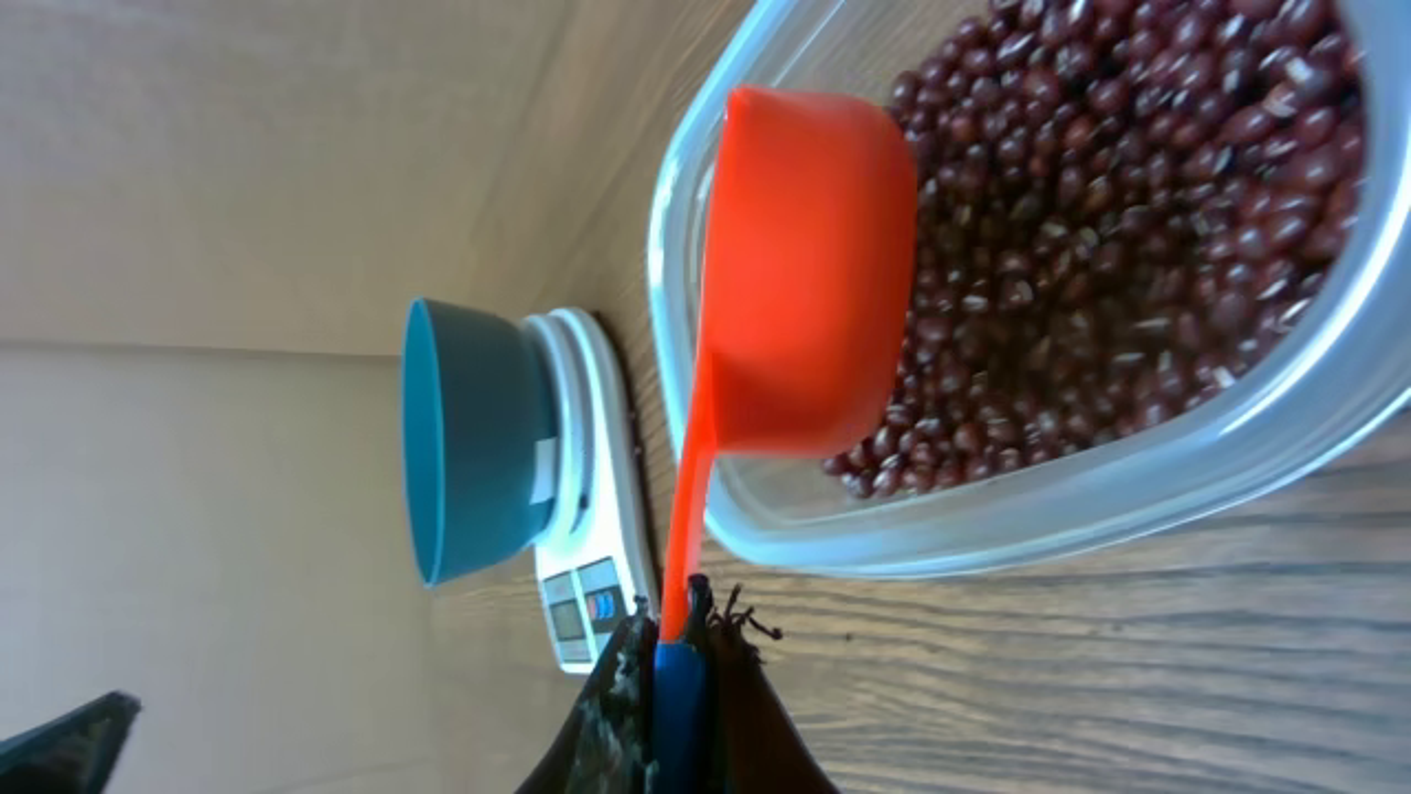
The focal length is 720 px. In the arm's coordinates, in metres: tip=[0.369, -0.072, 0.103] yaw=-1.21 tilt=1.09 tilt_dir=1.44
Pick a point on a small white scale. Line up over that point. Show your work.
Small white scale: at (596, 570)
Spot straight below the gripper: (1161, 559)
Gap right in the picture ≈ -0.288 m
Gap up in the picture ≈ -0.060 m
Picture right, in the arm's axes = (cos(yaw), sin(yaw)) = (cos(-1.21), sin(-1.21)) = (0.353, -0.936)
Picture up, in the arm's axes = (-sin(yaw), cos(yaw)) = (0.936, 0.353)
Move = gap right × picture right + gap up × picture up = -0.288 × (0.353, -0.936) + (-0.060) × (0.936, 0.353) = (-0.158, 0.248) m
New position = tip + move = (0.369, -0.072) + (-0.158, 0.248) = (0.211, 0.176) m
Length of the move = √((-0.158)² + 0.248²) = 0.294 m
Lined up already (within 0.02 m)? 0.294 ≥ 0.02, so no
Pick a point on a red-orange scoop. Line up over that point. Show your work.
Red-orange scoop: at (810, 223)
Spot straight below the gripper: (1161, 559)
Gap right in the picture ≈ 0.005 m (as if seen from straight overhead; perspective puts the point's pixel left of the landing spot)
Gap up in the picture ≈ 0.058 m
Picture right, in the arm's axes = (cos(yaw), sin(yaw)) = (cos(-1.21), sin(-1.21)) = (0.353, -0.936)
Picture up, in the arm's axes = (-sin(yaw), cos(yaw)) = (0.936, 0.353)
Move = gap right × picture right + gap up × picture up = 0.005 × (0.353, -0.936) + 0.058 × (0.936, 0.353) = (0.056, 0.016) m
New position = tip + move = (0.369, -0.072) + (0.056, 0.016) = (0.425, -0.056) m
Length of the move = √(0.056² + 0.016²) = 0.058 m
Lined up already (within 0.02 m)? 0.058 ≥ 0.02, so no
